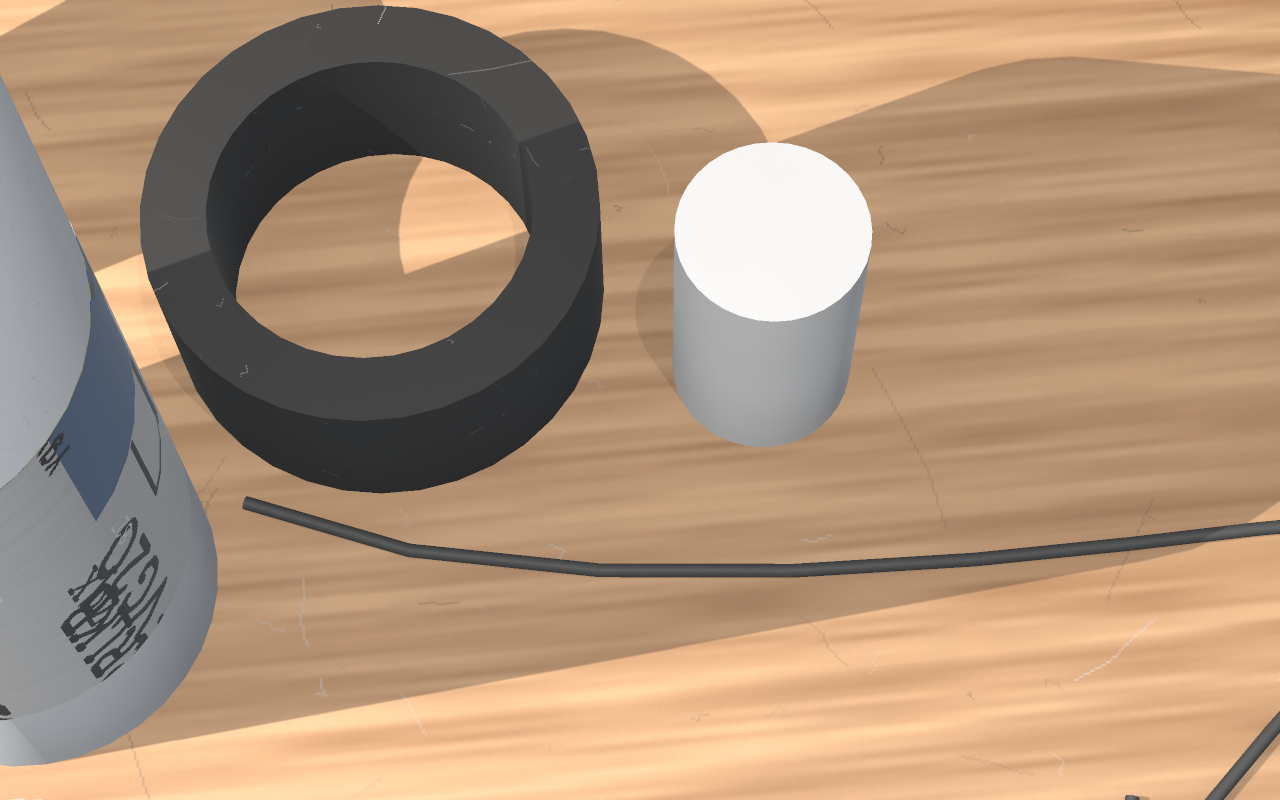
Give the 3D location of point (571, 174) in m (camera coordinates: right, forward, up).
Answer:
(-0.016, 0.627, 0.052)

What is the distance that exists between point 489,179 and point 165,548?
145 millimetres

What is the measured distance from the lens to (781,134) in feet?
2.246

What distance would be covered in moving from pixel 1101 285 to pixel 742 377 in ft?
0.356

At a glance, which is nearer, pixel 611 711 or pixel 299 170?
pixel 611 711

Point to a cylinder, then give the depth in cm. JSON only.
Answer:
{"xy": [767, 291], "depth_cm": 58.5}

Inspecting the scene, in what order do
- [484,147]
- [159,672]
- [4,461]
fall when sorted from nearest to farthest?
[4,461] → [159,672] → [484,147]

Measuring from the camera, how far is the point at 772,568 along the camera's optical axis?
638 mm

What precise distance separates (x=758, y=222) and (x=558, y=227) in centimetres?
5.5

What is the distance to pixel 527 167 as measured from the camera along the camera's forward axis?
0.630m

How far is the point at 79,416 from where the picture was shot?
49.9 centimetres

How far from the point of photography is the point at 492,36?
0.641 m

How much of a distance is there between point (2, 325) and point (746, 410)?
226 millimetres

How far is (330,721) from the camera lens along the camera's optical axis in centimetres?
62.8

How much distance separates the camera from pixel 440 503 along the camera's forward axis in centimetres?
64.8

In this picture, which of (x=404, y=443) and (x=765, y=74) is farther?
(x=765, y=74)

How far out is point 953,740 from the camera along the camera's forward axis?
626 millimetres

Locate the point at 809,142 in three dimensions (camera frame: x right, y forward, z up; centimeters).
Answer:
(4.3, 68.4, 6.5)
